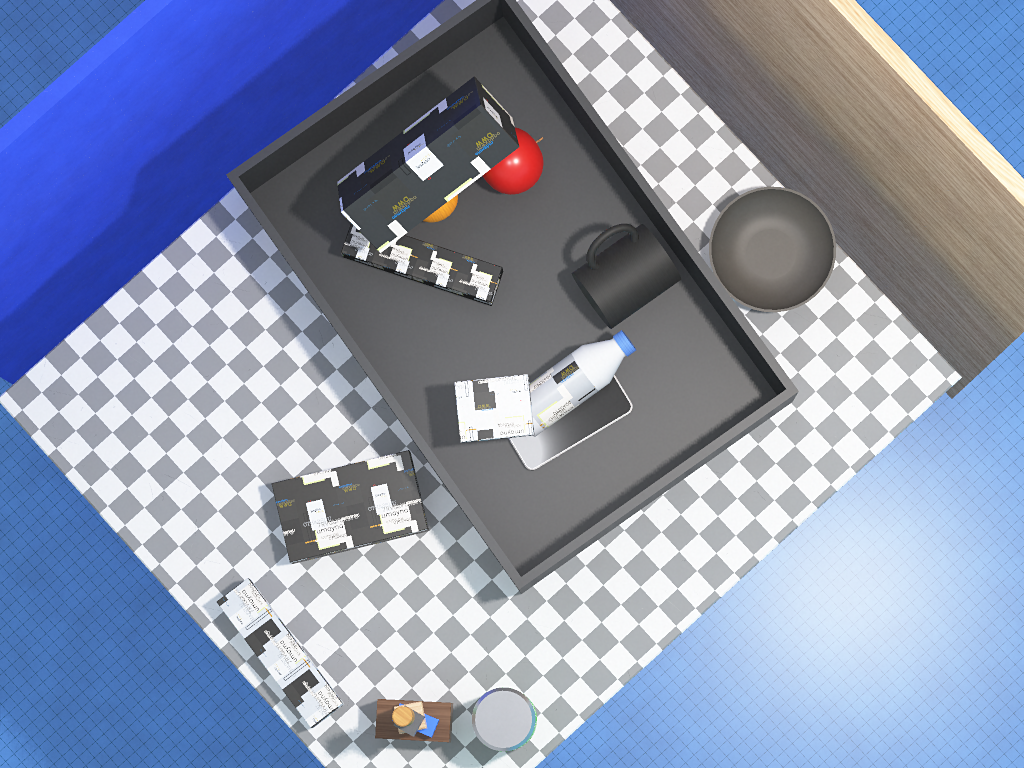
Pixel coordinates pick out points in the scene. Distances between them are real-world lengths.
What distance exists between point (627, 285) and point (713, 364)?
0.513 feet

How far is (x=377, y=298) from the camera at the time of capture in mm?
3763

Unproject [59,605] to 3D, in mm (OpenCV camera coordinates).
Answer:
(-643, 315, 4406)

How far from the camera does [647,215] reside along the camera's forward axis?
3.762 metres

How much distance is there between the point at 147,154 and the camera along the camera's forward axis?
386.7 centimetres

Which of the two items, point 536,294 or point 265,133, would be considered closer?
point 536,294

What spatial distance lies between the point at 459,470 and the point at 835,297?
0.500 metres

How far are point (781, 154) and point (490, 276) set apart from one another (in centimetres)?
55.8

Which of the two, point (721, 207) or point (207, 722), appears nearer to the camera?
point (721, 207)

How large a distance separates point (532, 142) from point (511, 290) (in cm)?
18.3

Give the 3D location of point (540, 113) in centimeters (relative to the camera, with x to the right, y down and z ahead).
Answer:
(3.5, -33.0, 378.3)

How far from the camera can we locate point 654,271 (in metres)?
3.679

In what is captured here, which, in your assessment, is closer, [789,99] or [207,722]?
[789,99]

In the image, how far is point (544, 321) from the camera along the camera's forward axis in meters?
3.754

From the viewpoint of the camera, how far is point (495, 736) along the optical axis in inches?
141.47

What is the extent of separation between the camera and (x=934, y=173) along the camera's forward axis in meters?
3.434

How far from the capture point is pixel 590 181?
3772 millimetres
